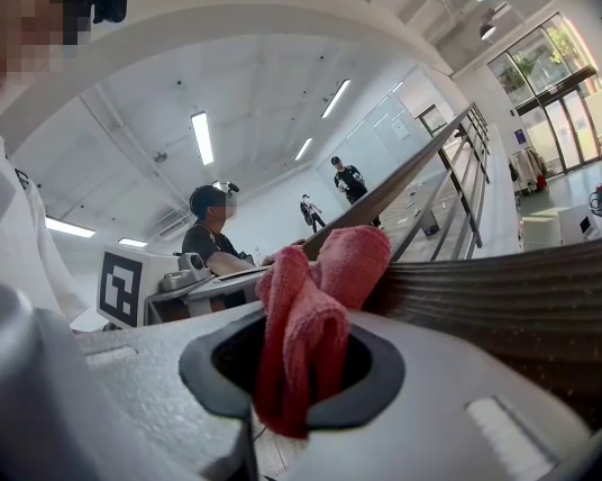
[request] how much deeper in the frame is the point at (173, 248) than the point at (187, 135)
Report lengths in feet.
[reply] 6.3
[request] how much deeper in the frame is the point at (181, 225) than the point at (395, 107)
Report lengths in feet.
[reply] 4.3
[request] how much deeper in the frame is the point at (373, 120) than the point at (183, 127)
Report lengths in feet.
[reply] 4.7
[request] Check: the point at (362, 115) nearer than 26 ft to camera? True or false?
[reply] true
